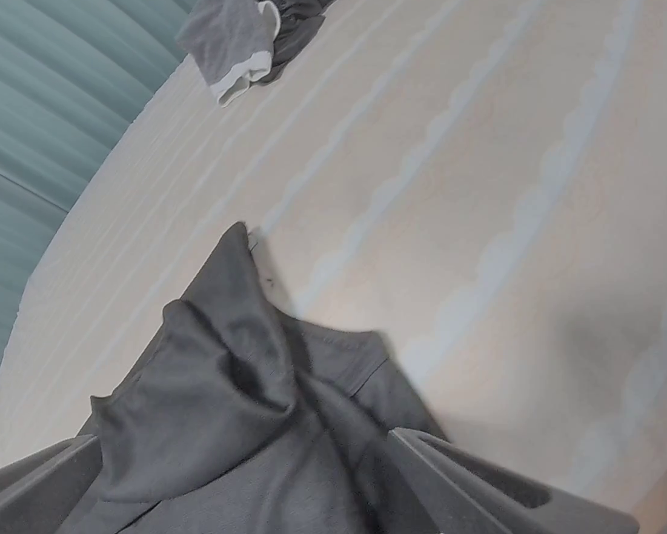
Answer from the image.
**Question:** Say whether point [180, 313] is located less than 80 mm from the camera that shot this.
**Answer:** no

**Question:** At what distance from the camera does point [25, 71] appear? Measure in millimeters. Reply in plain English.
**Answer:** Point [25, 71] lies at roughly 822 mm from the camera.

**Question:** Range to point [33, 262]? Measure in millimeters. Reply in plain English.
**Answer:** From where the picture was taken, point [33, 262] is about 1258 mm away.

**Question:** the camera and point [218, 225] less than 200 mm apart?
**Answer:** no

